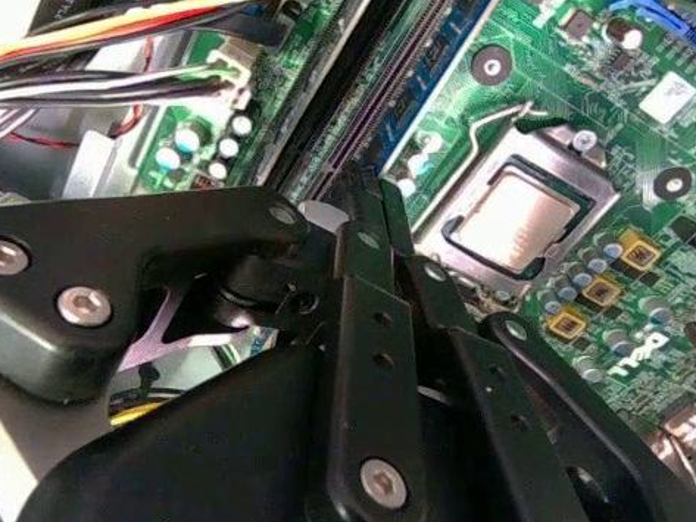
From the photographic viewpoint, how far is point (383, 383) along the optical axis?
0.083 metres

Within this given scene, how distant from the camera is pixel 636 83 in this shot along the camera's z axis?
175 mm

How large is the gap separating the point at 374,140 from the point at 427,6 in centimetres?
4.2

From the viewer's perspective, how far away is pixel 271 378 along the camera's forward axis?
83 mm

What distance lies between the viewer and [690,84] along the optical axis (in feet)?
0.578

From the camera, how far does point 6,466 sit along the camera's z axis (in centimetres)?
6.7

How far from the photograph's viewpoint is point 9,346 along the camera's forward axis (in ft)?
0.226

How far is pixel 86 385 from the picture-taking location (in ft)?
0.238

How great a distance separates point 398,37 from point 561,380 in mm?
105

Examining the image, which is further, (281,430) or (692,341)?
(692,341)

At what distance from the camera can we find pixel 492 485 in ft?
0.263

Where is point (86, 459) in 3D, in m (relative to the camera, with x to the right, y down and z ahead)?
(-0.028, 0.021, 0.061)

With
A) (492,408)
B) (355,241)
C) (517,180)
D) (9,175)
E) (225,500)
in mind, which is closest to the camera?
(225,500)

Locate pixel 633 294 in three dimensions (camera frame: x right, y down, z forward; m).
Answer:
(0.105, 0.012, 0.220)

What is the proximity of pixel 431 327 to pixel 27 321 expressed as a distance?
7.1 centimetres

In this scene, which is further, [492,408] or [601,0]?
[601,0]

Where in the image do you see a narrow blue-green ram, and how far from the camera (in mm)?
(448, 46), 168 mm

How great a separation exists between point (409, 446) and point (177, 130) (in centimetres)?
14.0
